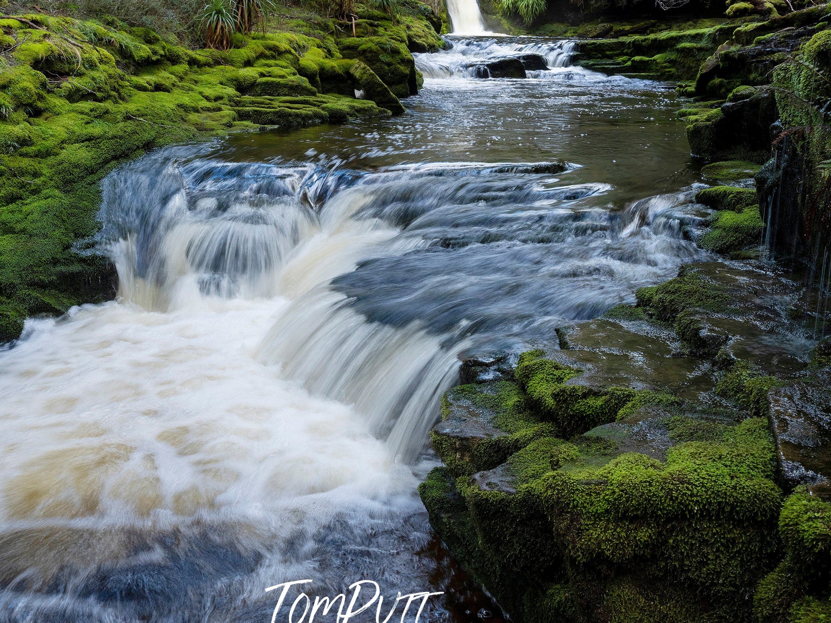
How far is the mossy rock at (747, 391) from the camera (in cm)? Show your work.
Edge pixels: (716, 383), (768, 410)
Actual span ≈ 23.3 cm
Span in pixels = sqrt((768 - 716)^2 + (410 - 383)^2) = 59 px
Focal length ≈ 660 px
Distance = focal length * actual span / span in pixels = 660 * 23.3 / 59 = 260.6 cm
